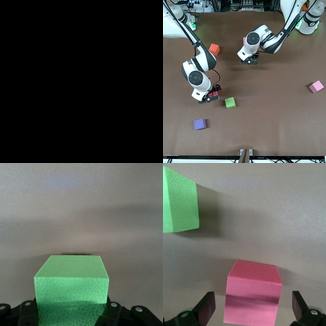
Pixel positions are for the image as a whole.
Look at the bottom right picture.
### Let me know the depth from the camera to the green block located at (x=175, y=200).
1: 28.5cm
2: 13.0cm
2

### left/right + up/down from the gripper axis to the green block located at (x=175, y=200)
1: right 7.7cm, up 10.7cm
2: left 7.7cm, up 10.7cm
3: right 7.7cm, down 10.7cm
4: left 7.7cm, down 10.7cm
2

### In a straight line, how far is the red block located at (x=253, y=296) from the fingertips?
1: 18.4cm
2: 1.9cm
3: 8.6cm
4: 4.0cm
2

